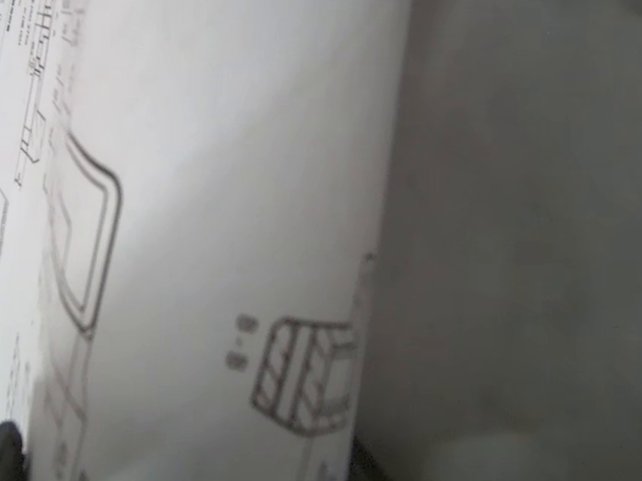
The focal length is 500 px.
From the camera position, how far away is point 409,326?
0.10m

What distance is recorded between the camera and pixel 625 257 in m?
0.09

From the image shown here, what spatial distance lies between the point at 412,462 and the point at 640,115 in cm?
6.1

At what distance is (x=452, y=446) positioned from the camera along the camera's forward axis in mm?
97

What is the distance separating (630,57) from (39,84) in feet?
0.45

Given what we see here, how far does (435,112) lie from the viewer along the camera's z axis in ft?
0.30

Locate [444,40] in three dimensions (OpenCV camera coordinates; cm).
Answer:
(2.0, -3.2, 9.1)

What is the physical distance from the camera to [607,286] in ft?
0.28

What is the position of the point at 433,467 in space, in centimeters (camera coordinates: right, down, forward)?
(1.6, 3.4, 9.9)

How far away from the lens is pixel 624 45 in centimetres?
8.2

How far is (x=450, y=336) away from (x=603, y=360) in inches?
0.76

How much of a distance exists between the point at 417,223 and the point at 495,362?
2.3 centimetres

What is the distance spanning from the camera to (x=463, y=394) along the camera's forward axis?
0.314ft

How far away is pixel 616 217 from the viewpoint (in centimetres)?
8.5

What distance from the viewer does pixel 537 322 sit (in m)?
0.09

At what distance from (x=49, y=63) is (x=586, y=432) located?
0.14 metres

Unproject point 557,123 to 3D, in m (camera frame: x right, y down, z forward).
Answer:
(0.033, -0.017, 0.086)
